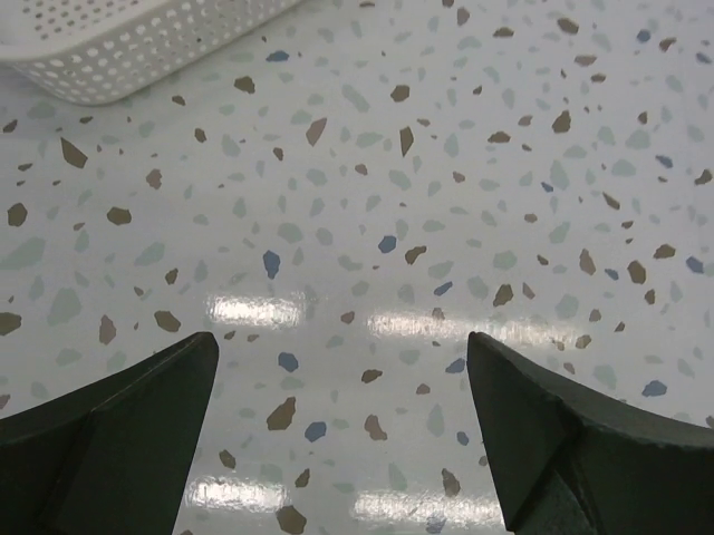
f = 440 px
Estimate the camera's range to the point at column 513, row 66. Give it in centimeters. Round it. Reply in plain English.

The z-distance from the camera to the point at column 513, row 66 is 38 cm.

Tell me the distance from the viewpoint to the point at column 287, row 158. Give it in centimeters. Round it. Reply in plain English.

In camera coordinates, the point at column 287, row 158 has a depth of 35 cm.

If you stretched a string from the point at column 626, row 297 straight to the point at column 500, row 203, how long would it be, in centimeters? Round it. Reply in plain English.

As the crow flies, the point at column 626, row 297 to the point at column 500, row 203 is 12 cm.

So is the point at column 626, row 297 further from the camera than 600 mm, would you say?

no

